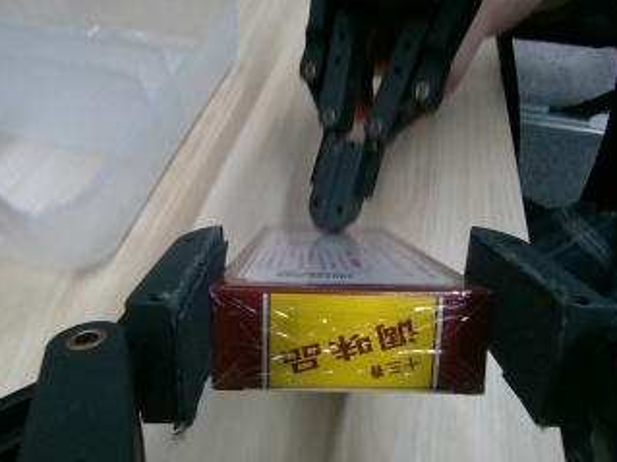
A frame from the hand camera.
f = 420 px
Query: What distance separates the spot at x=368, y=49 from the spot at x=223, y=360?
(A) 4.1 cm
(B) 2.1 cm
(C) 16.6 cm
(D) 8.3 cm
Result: C
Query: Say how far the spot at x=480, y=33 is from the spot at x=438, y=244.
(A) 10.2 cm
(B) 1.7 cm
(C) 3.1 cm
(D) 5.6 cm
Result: A
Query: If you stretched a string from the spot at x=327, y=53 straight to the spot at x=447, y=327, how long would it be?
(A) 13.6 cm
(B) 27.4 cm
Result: A
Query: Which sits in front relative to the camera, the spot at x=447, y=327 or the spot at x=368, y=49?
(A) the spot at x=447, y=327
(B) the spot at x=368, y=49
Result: A
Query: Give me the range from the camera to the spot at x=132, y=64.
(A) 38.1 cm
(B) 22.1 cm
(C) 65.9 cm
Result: B
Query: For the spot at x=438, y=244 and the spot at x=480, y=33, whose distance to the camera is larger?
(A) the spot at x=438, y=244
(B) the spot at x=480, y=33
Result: A
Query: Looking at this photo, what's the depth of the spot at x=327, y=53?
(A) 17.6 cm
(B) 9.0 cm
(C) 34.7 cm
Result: A
